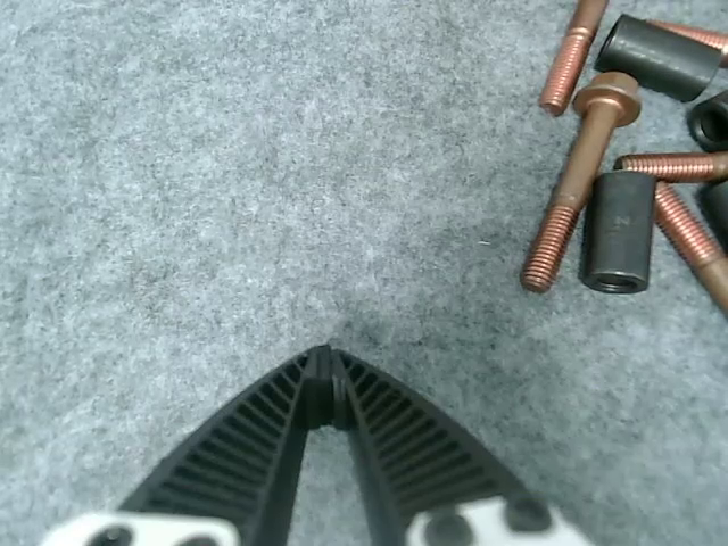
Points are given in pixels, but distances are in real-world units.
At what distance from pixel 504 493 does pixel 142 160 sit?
153 millimetres

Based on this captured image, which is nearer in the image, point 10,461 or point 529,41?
point 10,461

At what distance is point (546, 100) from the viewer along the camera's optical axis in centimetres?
17.4

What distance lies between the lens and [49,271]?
0.16 metres

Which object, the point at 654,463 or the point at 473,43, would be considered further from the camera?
the point at 473,43

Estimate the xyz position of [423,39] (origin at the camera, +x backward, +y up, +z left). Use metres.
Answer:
(-0.187, 0.085, -0.022)

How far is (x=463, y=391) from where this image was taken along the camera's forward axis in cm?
15.2

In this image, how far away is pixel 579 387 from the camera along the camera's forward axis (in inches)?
5.99

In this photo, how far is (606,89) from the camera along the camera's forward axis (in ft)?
0.53

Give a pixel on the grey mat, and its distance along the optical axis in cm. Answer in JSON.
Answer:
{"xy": [229, 171], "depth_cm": 17.3}

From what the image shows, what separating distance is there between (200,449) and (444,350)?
8.4cm

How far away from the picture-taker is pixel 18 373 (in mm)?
154

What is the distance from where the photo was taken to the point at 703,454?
0.15m

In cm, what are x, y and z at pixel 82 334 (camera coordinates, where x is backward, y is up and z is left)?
(-15.8, -1.9, 8.5)

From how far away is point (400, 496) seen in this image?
0.261 ft

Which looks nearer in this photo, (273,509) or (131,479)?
(273,509)

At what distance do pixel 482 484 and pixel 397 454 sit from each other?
0.050ft

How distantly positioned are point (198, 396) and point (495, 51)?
0.507 ft
